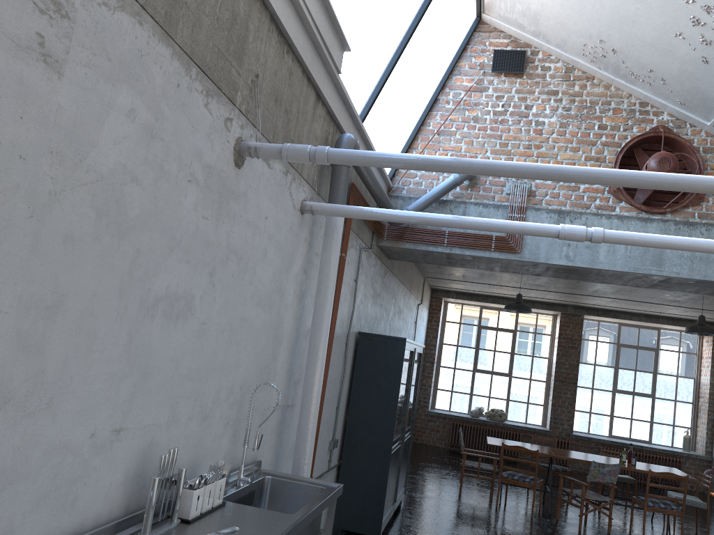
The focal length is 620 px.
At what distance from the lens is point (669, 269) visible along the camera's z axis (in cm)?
711

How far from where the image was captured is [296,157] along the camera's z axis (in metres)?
3.39

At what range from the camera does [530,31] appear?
7.73m

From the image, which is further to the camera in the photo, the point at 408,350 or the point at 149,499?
the point at 408,350

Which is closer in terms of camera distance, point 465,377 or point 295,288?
point 295,288

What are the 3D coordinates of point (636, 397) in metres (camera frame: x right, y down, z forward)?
(6.95, 3.23, 15.35)

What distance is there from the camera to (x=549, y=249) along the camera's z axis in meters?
7.41

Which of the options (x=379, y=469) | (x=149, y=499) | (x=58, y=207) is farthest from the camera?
(x=379, y=469)

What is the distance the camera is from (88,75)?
2186 mm

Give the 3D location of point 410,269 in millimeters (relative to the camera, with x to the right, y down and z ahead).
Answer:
(978, 32, 11333)

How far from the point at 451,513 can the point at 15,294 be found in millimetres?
7929

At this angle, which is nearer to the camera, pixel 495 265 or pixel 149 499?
pixel 149 499

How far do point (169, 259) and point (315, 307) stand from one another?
6.72ft

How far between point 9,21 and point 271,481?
3247mm

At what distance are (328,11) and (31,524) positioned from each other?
12.1 ft

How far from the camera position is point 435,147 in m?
8.00

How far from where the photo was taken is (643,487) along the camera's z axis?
13.6 metres

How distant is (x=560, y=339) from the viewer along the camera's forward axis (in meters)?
15.2

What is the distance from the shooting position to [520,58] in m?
7.88

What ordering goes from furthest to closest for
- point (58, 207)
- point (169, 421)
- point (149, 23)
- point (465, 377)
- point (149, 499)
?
1. point (465, 377)
2. point (169, 421)
3. point (149, 499)
4. point (149, 23)
5. point (58, 207)

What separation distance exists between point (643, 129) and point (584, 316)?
343 inches

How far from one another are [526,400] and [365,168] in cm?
1187

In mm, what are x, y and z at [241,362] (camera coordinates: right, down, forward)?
(-725, 598, 3884)
